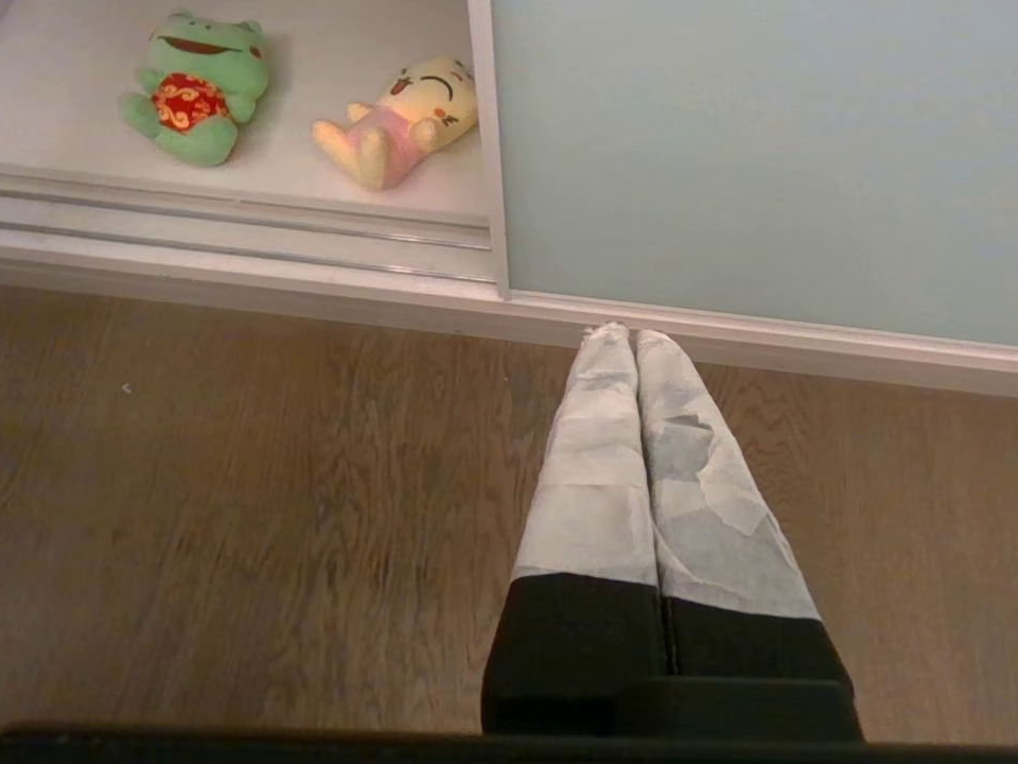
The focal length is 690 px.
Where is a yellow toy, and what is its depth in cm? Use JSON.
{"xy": [399, 121], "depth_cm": 69.0}
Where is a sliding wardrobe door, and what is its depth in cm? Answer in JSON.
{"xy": [838, 160], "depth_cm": 48.5}
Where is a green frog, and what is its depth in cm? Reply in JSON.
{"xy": [194, 85], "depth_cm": 69.9}
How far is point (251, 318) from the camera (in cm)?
75.2
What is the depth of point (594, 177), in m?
0.524
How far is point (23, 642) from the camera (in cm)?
61.0
